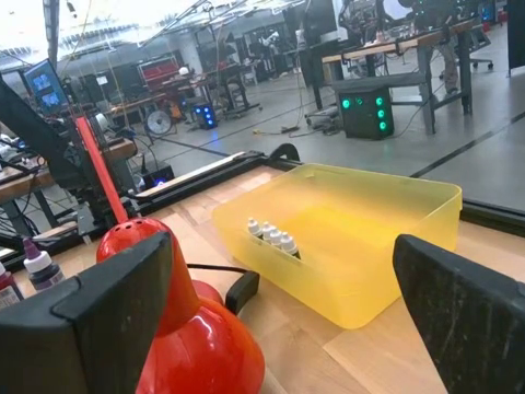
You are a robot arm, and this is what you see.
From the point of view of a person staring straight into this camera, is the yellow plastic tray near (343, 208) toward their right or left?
left

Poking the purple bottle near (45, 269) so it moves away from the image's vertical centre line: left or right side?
right

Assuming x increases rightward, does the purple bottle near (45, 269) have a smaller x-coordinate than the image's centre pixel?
yes

